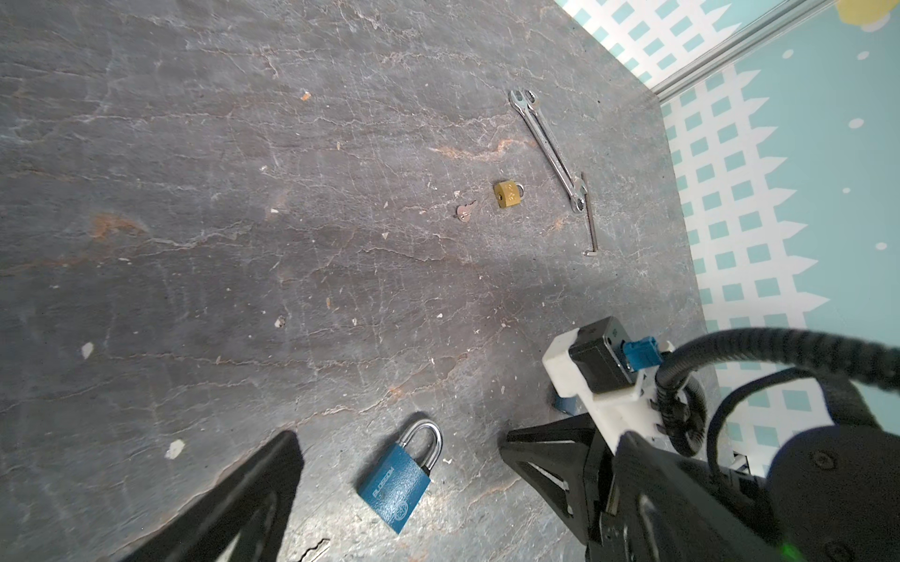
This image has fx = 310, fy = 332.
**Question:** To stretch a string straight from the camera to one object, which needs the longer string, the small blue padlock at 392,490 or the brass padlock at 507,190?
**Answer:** the brass padlock

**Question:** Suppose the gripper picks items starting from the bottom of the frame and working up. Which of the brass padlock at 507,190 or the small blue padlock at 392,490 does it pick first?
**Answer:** the small blue padlock

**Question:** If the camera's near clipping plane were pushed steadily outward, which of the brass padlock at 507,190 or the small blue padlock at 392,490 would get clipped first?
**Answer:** the small blue padlock

